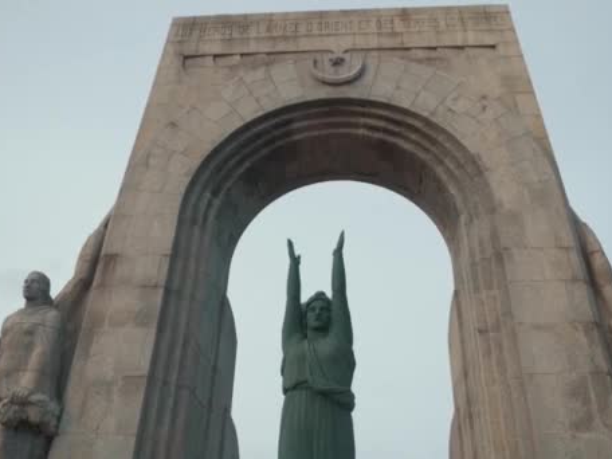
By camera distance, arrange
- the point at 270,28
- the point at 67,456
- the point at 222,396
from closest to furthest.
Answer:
the point at 67,456 → the point at 222,396 → the point at 270,28

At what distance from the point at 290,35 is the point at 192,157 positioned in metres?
3.41

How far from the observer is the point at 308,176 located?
12.2 metres

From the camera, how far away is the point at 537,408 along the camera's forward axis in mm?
7466

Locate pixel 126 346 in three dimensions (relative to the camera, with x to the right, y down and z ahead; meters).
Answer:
(-2.38, 1.56, 8.28)

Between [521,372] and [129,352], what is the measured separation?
512 centimetres

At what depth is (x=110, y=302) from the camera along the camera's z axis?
873 cm

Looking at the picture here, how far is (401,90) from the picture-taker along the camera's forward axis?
10889 mm

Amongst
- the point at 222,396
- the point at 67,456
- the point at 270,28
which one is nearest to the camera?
the point at 67,456

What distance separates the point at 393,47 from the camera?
11.6 meters

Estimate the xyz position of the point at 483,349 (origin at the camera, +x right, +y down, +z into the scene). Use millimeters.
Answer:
(2512, 1697, 8624)

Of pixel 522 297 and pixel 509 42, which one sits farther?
pixel 509 42

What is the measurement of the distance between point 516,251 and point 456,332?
184 centimetres

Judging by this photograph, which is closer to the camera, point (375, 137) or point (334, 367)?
point (334, 367)

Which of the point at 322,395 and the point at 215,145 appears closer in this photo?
the point at 322,395

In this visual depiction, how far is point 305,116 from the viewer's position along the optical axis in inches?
436

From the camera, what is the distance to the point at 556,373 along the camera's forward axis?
7.67m

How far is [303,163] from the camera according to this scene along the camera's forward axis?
38.8ft

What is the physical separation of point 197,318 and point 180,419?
1554 millimetres

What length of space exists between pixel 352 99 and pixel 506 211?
3.46 m

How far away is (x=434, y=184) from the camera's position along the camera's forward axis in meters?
11.0

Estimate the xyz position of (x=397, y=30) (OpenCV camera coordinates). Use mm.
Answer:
(1781, -3860, 11879)

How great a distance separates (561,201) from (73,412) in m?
7.45
